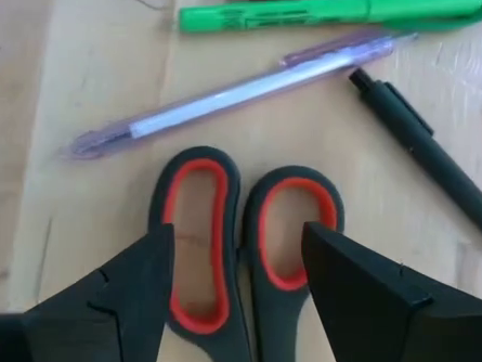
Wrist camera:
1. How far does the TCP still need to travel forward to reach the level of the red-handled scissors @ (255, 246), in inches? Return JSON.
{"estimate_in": 0.6}
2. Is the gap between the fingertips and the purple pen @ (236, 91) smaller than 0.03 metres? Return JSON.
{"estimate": false}
